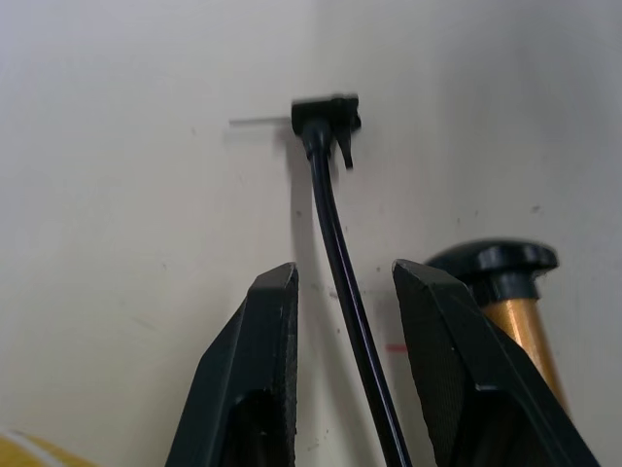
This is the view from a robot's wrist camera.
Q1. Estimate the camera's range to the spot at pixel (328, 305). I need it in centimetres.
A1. 13.8cm

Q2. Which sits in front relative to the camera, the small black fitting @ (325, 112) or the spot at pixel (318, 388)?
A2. the spot at pixel (318, 388)

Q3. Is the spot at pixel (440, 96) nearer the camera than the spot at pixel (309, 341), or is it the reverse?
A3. the spot at pixel (309, 341)

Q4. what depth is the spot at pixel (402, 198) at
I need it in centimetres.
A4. 15.3cm

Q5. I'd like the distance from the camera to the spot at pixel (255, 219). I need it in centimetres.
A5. 15.8cm

